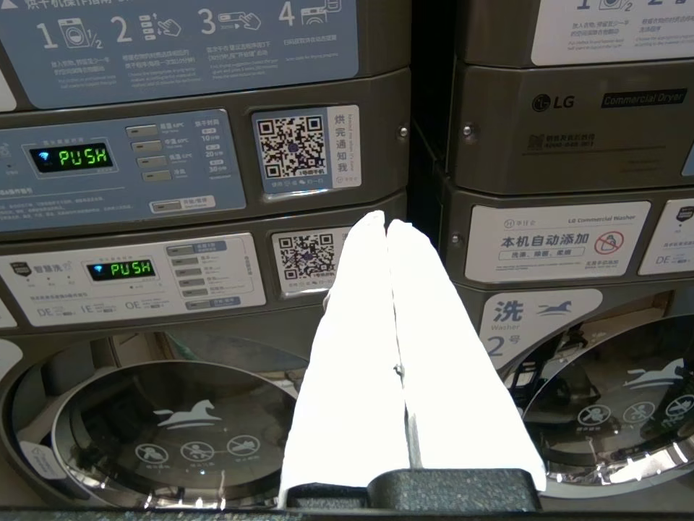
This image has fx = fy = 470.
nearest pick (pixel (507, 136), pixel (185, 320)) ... pixel (507, 136)
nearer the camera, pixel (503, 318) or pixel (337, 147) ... pixel (337, 147)
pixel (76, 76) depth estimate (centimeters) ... 39.2
